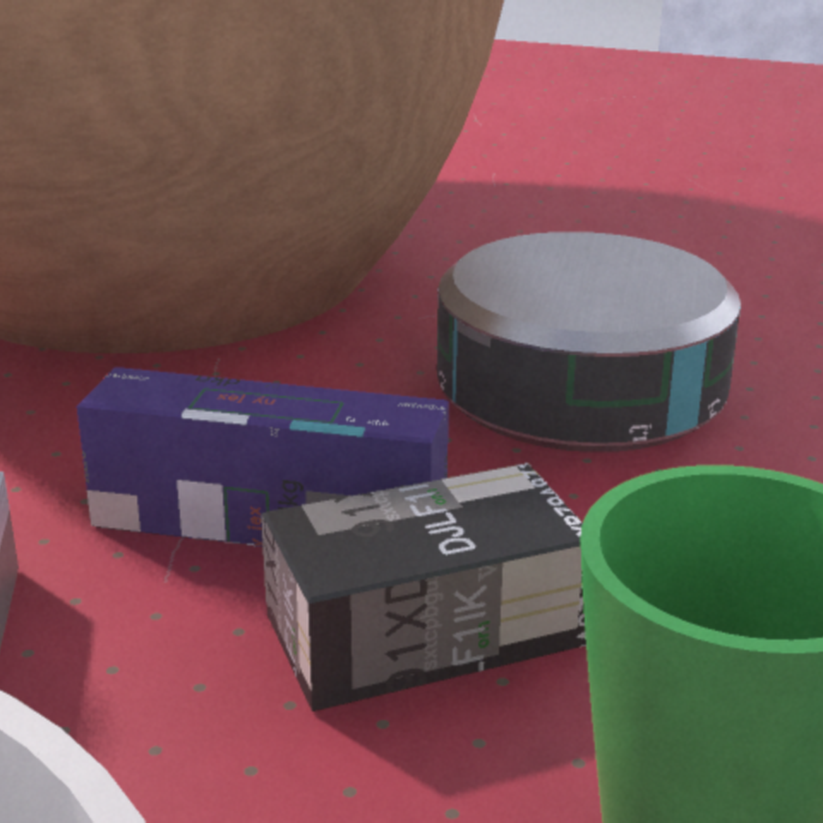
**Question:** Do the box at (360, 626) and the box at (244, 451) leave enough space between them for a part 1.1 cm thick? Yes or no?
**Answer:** no

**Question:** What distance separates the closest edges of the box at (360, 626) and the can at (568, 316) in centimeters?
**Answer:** 5.2 cm

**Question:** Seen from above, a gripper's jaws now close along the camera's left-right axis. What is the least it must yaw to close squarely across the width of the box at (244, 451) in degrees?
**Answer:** 78°

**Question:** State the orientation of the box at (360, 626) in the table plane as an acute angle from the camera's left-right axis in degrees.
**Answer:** 20°

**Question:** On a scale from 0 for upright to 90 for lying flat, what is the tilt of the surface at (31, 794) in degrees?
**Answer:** 3°

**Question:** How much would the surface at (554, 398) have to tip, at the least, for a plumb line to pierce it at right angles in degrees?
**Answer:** 90°

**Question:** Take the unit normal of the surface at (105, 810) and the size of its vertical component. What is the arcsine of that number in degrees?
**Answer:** 90°

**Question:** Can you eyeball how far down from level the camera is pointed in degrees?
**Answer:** 27°

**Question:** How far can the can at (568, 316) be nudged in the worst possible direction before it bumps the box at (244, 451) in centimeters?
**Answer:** 4.2 cm

